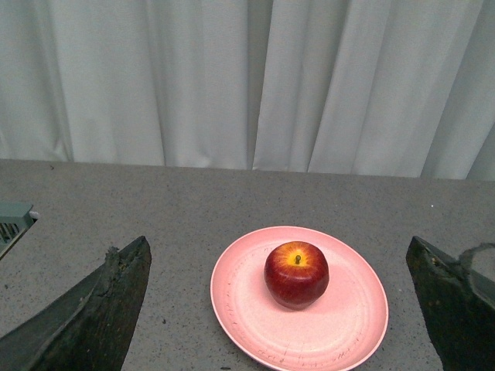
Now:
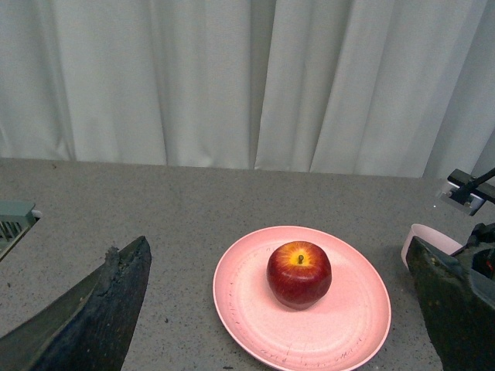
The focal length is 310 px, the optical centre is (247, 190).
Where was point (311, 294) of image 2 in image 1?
[308, 294]
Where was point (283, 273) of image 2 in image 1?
[280, 273]
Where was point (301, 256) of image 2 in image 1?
[298, 257]
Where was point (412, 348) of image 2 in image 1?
[409, 348]
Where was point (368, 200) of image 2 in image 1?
[366, 200]
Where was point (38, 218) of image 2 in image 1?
[35, 219]
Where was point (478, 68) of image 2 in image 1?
[475, 68]
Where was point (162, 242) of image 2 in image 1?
[160, 243]
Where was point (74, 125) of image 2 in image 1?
[72, 126]
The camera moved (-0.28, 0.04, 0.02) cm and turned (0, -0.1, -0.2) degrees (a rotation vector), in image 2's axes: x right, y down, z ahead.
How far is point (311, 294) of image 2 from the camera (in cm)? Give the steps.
Same point in image 1: (308, 294)
Lens distortion: small
Without the rotation = (308, 294) rotated by (0, 0.1, 0.2) degrees = (308, 294)
Parallax in x = 308 - 311 = -3 px, too small to triangulate
Depth by eye: about 36.3 cm
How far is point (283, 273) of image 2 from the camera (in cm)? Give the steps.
Same point in image 1: (280, 273)
Lens distortion: small
Without the rotation = (280, 273) rotated by (0, 0.1, 0.2) degrees = (280, 273)
Parallax in x = 280 - 283 = -3 px, too small to triangulate
Depth by eye: about 36.4 cm
